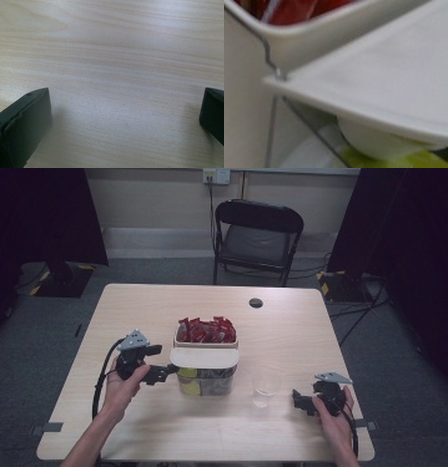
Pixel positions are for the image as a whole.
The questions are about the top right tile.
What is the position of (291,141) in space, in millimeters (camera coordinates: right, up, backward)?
(-19, -25, -146)

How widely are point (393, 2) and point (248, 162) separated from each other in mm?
102

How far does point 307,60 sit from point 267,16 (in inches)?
0.99

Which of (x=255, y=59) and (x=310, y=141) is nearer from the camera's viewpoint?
(x=255, y=59)

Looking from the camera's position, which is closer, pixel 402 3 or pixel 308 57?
pixel 308 57

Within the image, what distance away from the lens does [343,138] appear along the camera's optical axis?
15.3 centimetres

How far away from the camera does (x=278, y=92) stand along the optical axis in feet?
0.38

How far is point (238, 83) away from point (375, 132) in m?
0.06

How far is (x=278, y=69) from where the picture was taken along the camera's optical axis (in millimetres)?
115

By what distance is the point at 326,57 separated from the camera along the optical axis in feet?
0.43

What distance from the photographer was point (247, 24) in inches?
4.43

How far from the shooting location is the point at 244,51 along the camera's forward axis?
0.406ft

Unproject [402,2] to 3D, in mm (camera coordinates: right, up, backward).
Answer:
(29, 36, -160)

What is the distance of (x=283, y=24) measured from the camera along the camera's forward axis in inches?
5.05

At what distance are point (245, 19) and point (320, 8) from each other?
0.108 feet

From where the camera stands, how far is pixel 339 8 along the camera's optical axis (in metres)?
0.14

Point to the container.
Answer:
[234,80]
